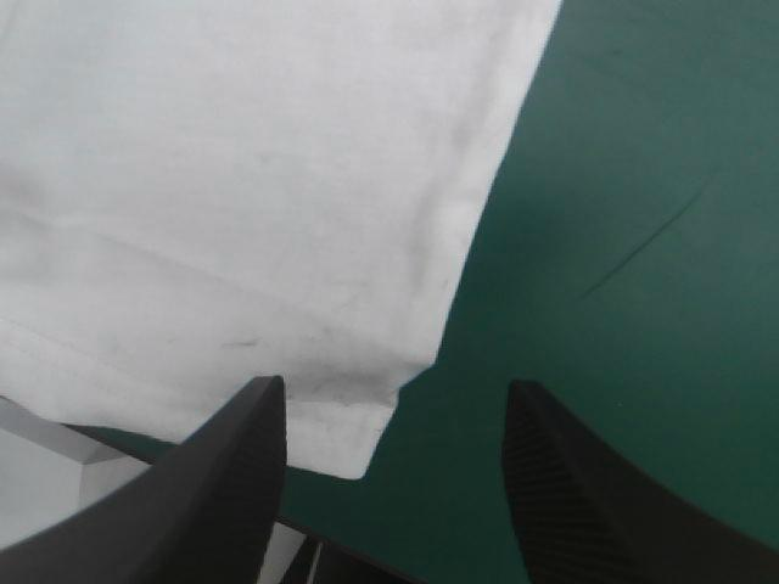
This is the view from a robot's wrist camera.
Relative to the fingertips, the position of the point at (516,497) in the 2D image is lower.
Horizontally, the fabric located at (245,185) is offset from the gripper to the left.
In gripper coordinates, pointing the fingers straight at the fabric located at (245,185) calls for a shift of 3.9 centimetres to the left and 3.7 centimetres up.
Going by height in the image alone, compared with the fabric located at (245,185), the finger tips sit lower.
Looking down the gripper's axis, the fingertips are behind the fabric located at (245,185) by 5.2 centimetres.
